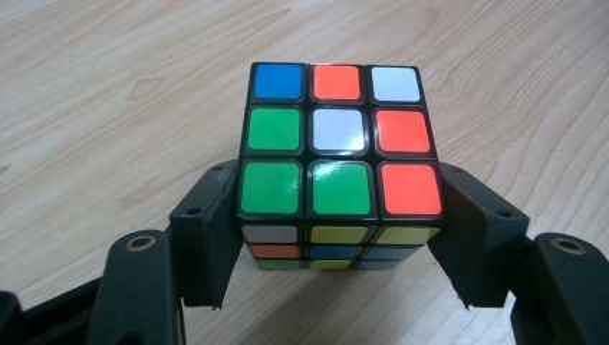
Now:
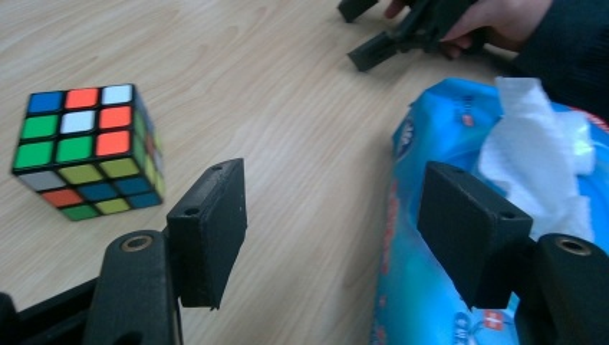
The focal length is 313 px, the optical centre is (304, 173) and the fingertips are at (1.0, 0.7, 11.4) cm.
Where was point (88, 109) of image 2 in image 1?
[351, 107]
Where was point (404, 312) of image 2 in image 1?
out of view
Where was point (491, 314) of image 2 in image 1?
out of view
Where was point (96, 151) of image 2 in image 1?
[382, 204]
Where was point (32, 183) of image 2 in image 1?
[250, 235]
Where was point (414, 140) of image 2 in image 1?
out of view
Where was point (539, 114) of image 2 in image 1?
out of view
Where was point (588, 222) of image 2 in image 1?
out of view
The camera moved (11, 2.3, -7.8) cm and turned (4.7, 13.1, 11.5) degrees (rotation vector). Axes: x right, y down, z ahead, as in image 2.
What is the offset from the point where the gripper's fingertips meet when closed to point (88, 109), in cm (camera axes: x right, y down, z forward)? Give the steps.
In image 1: (351, 107)
Lens distortion: small
Without the rotation = (351, 107) rotated by (-4.7, -13.1, -11.5) degrees = (268, 133)
Disparity in x = 268 − 88 = 180 px
Pixels from centre = 268 − 304 = -36 px
Depth = (focal length × move right − pixels from centre × move ahead) / disparity = (313 × 11 − (-36) × (-7.8)) / 180 = (3443 − 280.8) / 180 = 3162.2 / 180 = 17.6 cm
Right of the camera ≈ -12.3 cm
Down from the camera ≈ -3.6 cm
Offset = (right, down, depth) − fingertips = (-12.3, -3.6, 17.6) − (1.0, 0.7, 11.4) = (-13.3, -4.3, 6.2) cm
Between the fingers? no
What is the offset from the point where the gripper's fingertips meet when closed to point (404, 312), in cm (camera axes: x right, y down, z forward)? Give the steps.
In image 1: out of view, so can't triangulate
Estimated depth ≈ 14.0 cm
Right of the camera = (x − centre x) × depth / focal length = (404 − 304) × 14.0 / 313 = 4.5 cm
Down from the camera = (y − centre y) × depth / focal length = (312 − 173) × 14.0 / 313 = 6.2 cm
Offset = (right, down, depth) − fingertips = (4.5, 6.2, 14.0) − (1.0, 0.7, 11.4) = (3.5, 5.5, 2.6) cm
Between the fingers? no
